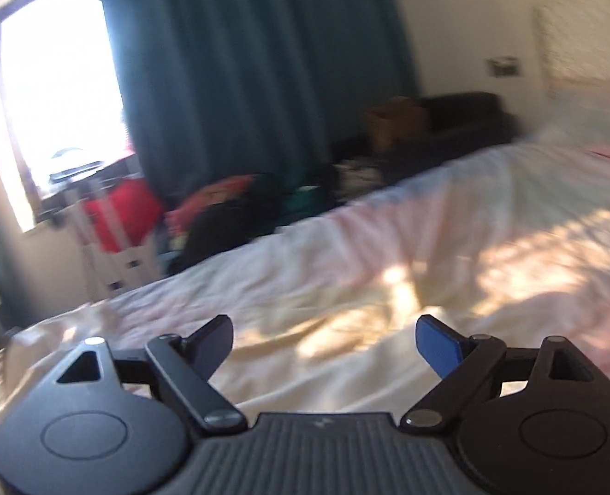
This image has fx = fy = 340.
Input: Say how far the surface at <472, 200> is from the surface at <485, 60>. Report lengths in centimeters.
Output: ~111.6 centimeters
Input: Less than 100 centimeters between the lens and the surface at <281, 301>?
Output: Yes
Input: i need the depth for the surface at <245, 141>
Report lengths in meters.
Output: About 1.625 meters.
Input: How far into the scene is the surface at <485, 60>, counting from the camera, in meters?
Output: Roughly 1.233 meters from the viewpoint.
